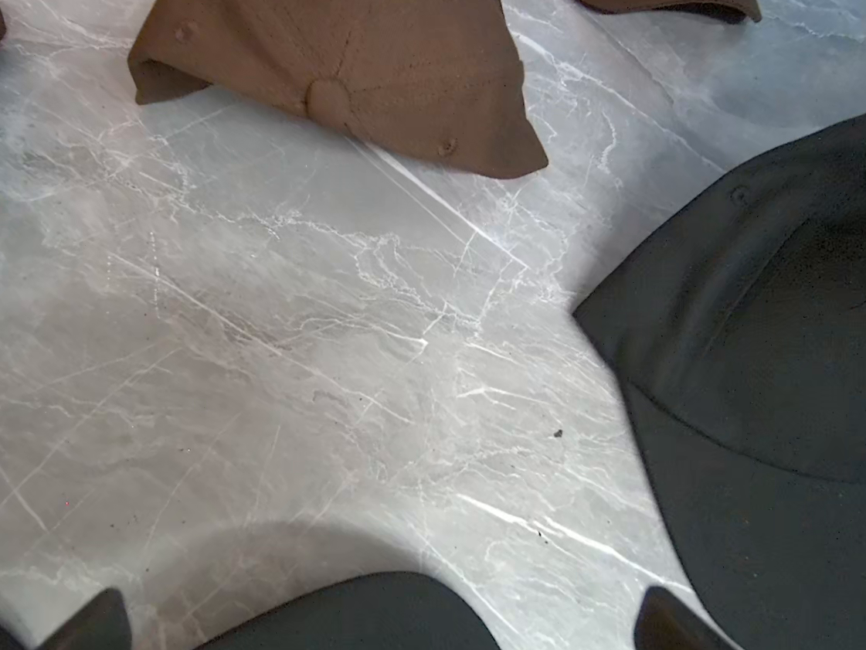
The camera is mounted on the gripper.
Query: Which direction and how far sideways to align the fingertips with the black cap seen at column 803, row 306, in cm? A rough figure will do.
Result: 17 to the right
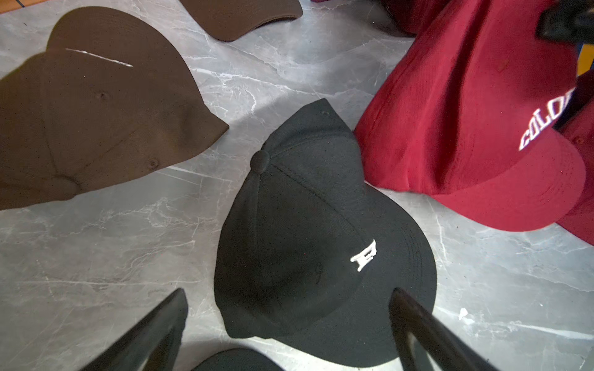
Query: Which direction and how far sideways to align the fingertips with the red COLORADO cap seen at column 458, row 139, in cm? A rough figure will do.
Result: 13 to the right
